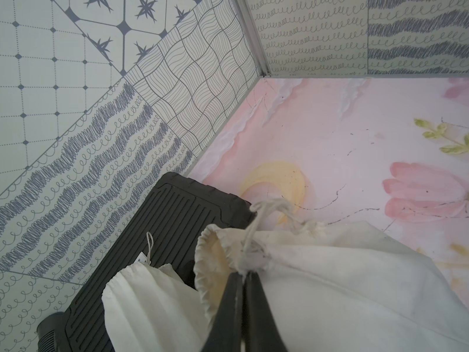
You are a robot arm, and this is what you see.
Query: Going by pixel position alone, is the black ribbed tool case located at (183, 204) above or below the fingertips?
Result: above
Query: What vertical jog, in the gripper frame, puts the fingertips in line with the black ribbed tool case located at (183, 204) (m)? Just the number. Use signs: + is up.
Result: -0.150
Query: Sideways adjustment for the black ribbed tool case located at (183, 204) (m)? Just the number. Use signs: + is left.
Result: 0.122
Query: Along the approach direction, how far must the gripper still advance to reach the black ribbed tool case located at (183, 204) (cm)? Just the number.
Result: 26.8
